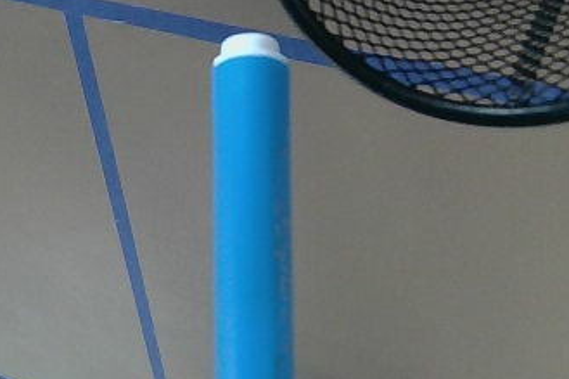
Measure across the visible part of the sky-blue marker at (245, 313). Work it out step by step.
Physical size ≈ 1.3 cm
Endpoints: (216, 313), (291, 313)
Size in pixels = 291 − 216 = 75 px
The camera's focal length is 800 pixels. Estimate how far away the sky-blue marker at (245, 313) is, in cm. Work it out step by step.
Depth = focal length × physical size ÷ size in pixels = 800 × 1.3 ÷ 75 = 13.9 cm
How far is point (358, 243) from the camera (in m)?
0.357
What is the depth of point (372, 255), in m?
0.357
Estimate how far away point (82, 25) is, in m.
0.356
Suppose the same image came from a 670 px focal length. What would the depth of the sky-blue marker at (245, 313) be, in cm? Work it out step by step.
Depth = focal length × physical size ÷ size in pixels = 670 × 1.3 ÷ 75 = 11.6 cm
